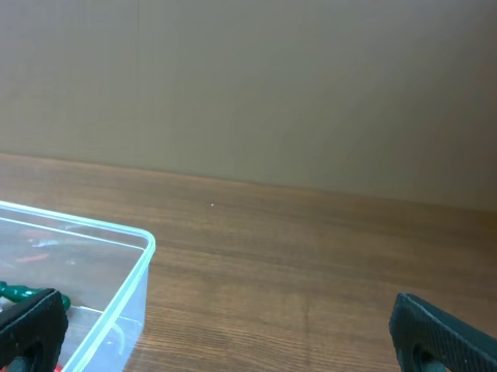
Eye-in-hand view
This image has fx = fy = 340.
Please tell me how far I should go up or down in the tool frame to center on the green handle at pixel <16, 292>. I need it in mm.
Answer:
down 151 millimetres
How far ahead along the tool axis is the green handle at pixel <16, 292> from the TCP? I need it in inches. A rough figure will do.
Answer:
7 inches
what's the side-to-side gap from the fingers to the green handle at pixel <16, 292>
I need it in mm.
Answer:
left 200 millimetres
